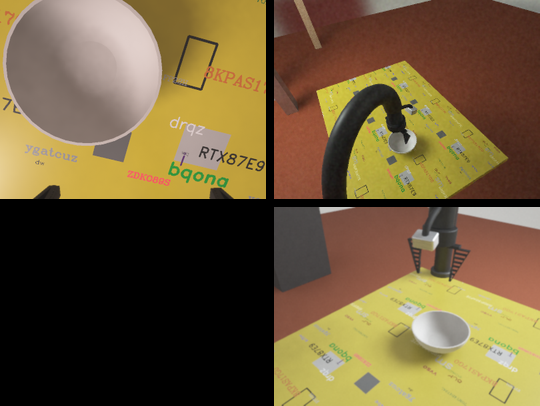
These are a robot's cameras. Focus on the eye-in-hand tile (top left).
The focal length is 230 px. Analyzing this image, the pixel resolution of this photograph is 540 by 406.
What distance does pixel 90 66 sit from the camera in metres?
0.258

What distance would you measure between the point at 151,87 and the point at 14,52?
13.5 centimetres

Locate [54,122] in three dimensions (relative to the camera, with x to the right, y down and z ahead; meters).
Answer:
(-0.083, 0.025, 0.244)

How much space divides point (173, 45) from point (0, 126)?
0.225 metres

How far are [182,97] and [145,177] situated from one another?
116 millimetres

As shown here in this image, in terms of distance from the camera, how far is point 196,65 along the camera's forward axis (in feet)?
0.863

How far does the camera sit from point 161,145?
0.288 meters

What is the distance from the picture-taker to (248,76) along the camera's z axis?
267mm

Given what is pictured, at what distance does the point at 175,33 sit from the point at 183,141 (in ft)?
0.424

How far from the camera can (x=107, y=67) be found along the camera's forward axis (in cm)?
25.8

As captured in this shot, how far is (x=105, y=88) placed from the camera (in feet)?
0.867

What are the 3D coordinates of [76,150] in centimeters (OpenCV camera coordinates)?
(-7.1, 6.4, 28.8)

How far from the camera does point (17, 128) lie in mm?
280

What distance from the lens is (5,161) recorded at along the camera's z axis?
291mm

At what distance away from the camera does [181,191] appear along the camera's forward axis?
0.305m

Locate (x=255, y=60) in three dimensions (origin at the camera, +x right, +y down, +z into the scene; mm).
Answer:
(138, -43, 263)
